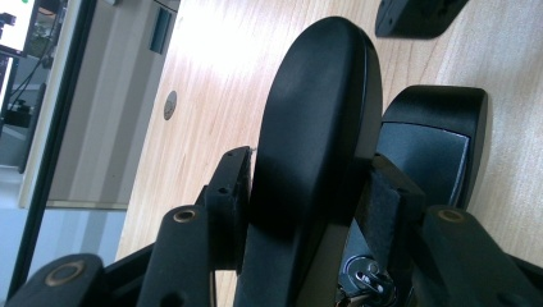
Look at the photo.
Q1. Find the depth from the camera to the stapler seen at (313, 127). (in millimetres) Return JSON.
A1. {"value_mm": 67}

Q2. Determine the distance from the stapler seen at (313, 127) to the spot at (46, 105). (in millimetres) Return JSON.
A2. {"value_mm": 1440}

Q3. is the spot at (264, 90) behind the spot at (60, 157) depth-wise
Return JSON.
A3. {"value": false}

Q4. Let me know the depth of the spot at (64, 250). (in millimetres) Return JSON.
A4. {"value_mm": 1209}

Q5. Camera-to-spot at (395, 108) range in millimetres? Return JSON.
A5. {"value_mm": 152}

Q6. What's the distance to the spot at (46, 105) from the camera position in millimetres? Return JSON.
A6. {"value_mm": 1141}

